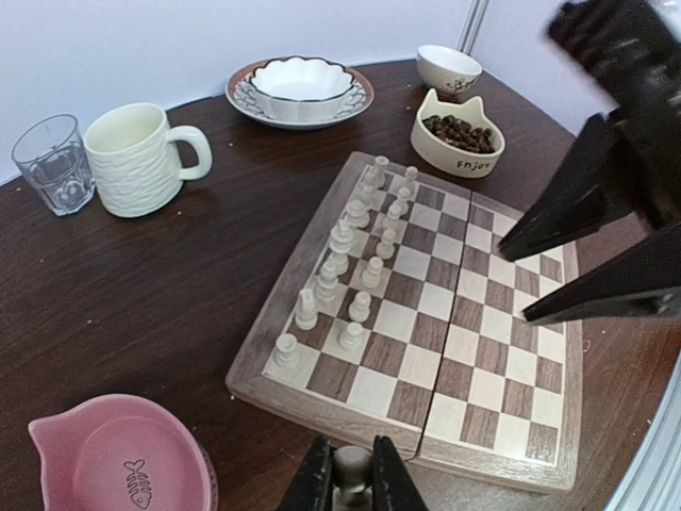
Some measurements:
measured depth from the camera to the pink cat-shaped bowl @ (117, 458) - 0.197 metres
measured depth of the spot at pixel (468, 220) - 0.357 metres
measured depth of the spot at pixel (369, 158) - 0.395 metres
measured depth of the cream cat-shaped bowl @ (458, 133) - 0.461 metres
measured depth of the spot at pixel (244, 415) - 0.244 metres
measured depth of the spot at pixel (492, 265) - 0.328 metres
